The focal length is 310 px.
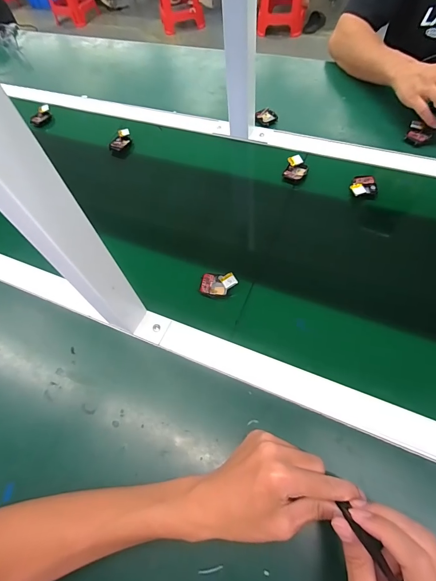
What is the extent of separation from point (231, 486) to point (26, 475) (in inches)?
9.49

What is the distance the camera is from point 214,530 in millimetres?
280

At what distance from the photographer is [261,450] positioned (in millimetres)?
290

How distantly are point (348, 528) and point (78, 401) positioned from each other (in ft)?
1.03

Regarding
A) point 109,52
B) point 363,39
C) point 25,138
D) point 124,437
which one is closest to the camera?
point 25,138

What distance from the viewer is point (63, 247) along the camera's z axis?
271 millimetres

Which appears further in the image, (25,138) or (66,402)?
(66,402)

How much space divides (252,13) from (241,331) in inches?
18.41

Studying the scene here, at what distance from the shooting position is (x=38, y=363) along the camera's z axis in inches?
16.60

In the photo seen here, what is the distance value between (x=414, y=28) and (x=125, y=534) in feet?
3.46

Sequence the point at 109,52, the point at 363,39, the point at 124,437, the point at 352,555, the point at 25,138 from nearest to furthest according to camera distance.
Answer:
the point at 25,138
the point at 352,555
the point at 124,437
the point at 363,39
the point at 109,52

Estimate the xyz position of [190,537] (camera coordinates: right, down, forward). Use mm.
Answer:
(-25, 221, 282)

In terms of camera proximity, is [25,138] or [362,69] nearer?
[25,138]

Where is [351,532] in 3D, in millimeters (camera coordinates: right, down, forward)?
(107, 194, 252)

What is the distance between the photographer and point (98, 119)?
74.9 centimetres

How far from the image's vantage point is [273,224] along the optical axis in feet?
2.93

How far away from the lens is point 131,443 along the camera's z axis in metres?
0.36

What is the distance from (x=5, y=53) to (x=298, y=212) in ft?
3.34

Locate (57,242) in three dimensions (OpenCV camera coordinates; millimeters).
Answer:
(-136, -41, 263)

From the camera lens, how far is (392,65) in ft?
1.90

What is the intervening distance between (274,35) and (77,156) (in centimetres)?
243.9

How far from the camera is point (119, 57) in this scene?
2.724ft

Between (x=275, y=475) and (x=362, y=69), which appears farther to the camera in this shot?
(x=362, y=69)
